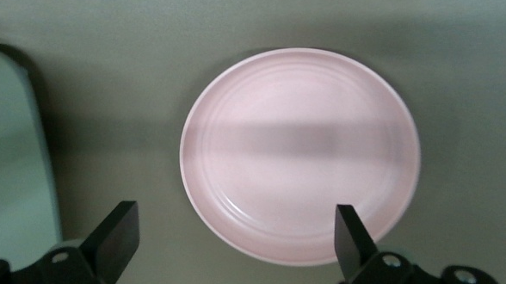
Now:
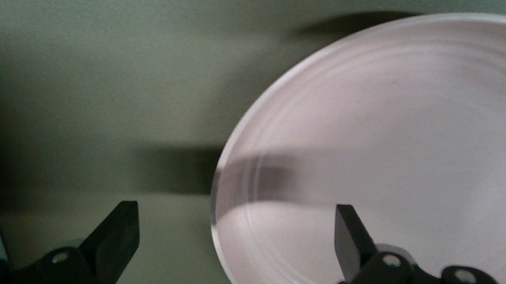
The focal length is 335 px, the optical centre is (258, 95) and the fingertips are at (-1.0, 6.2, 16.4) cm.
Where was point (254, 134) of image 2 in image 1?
[205, 115]
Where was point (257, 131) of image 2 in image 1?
[207, 113]
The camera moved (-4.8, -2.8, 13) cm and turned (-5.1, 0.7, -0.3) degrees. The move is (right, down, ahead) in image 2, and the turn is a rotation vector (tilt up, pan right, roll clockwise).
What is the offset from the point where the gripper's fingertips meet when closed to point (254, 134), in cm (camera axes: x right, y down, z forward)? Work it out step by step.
Match in image 1: (205, 115)
Lens distortion: small
Corrected for the turn = (205, 115) rotated by (5.1, -0.7, 0.3) degrees = (201, 85)
Disparity in x = 201 - 254 = -53 px
Pixels from centre = 201 - 258 = -57 px
Depth = (focal length × move right - pixels from centre × move ahead) / disparity = (335 × (-4.8) - (-57) × 13) / (-53) = (-1608 - (-741)) / (-53) = -867 / (-53) = 16.4 cm
Right of the camera = (x - centre x) × depth / focal length = (254 - 258) × 16.4 / 335 = -0.2 cm
Down from the camera = (y - centre y) × depth / focal length = (134 - 95) × 16.4 / 335 = 1.9 cm
From the fingertips = (right, down, depth) - fingertips = (-0.2, 1.9, 16.4) - (-1.0, 6.2, 16.4) = (0.8, -4.3, 0.0) cm
Between the fingers? no
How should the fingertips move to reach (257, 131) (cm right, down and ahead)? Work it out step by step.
Match in image 1: (207, 113)
Lens distortion: small
Corrected for the turn = (207, 113) rotated by (5.1, -0.7, 0.3) degrees = (203, 83)
Disparity in x = 203 - 257 = -54 px
Pixels from centre = 203 - 258 = -55 px
Depth = (focal length × move right - pixels from centre × move ahead) / disparity = (335 × (-4.8) - (-55) × 13) / (-54) = (-1608 - (-715)) / (-54) = -893 / (-54) = 16.5 cm
Right of the camera = (x - centre x) × depth / focal length = (257 - 258) × 16.5 / 335 = 0.0 cm
Down from the camera = (y - centre y) × depth / focal length = (131 - 95) × 16.5 / 335 = 1.8 cm
From the fingertips = (right, down, depth) - fingertips = (0.0, 1.8, 16.5) - (-1.0, 6.2, 16.4) = (1.0, -4.4, 0.1) cm
Between the fingers? no
